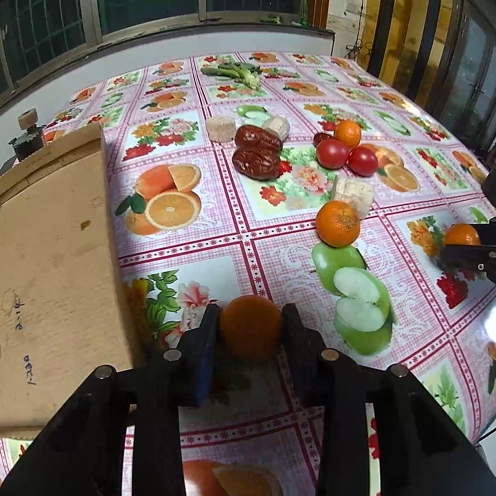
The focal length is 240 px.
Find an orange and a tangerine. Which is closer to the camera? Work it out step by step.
Orange: pixel (337, 221), depth ~ 14.6 cm
Tangerine: pixel (348, 131), depth ~ 21.3 cm
Depths: 14.6 < 21.3
Closer to the camera: orange
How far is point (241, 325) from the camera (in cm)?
10.2
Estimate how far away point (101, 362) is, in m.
0.109
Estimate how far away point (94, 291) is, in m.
0.134
